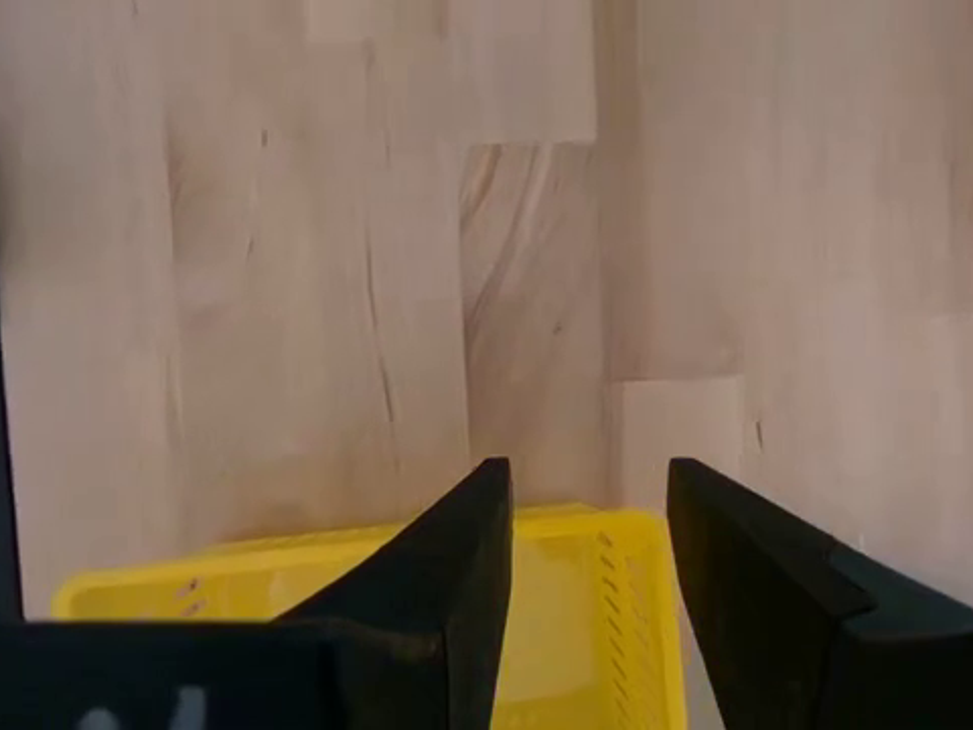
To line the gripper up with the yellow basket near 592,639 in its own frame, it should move 0.8 cm right and 10.5 cm down.
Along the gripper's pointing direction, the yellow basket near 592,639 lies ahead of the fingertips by 7.8 cm.
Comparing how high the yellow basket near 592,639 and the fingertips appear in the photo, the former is lower.
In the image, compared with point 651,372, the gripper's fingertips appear lower.
